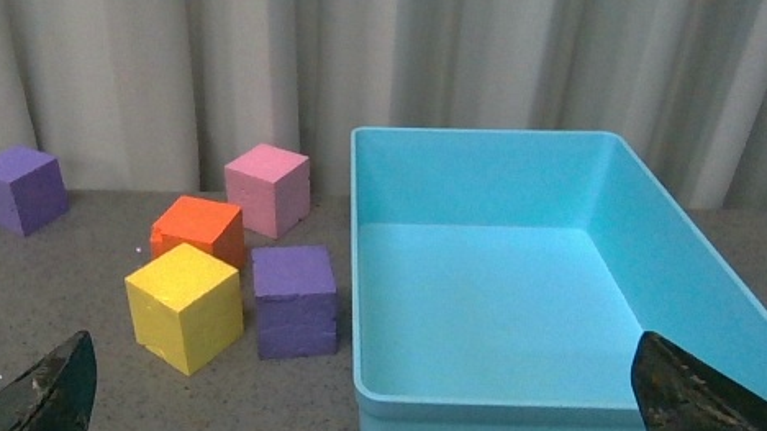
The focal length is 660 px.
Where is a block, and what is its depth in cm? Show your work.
Pixel: (186, 297)
Edge pixels: (157, 257), (217, 353)
Apparent span = √((217 - 157)² + (353 - 257)²) = 113 px
True span ≈ 8.4 cm
Distance = focal length · true span / apparent span = 660 · 8.4 / 113 = 49.1 cm
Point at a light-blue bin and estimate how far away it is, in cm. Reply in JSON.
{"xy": [517, 256], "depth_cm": 59.8}
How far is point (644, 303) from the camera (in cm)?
50.9
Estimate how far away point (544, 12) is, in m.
0.609
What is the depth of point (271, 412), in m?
0.444
